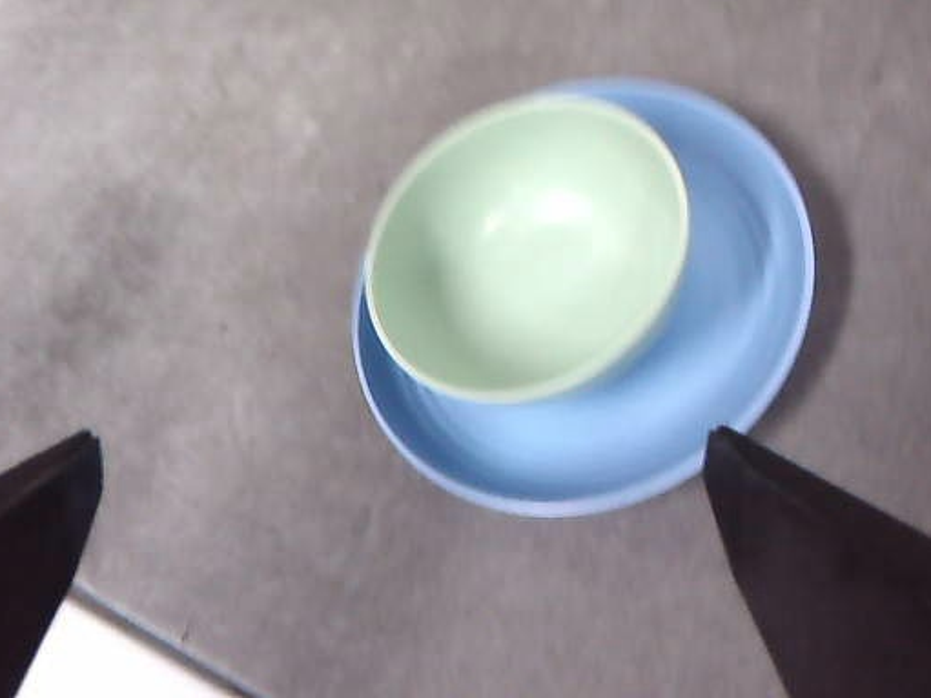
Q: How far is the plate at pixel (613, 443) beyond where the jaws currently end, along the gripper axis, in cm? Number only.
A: 17.5
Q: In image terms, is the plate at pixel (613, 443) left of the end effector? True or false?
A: False.
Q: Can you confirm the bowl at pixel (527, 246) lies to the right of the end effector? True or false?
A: True.
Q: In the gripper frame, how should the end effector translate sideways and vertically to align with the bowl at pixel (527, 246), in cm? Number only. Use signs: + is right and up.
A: 5.9, -6.4
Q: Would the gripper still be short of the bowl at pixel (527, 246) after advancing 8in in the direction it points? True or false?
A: True.
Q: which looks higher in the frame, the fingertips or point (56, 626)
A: The fingertips.
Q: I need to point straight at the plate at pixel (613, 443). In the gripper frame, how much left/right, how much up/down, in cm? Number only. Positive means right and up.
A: 8.3, -11.6
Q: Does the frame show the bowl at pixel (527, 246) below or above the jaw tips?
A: Above.
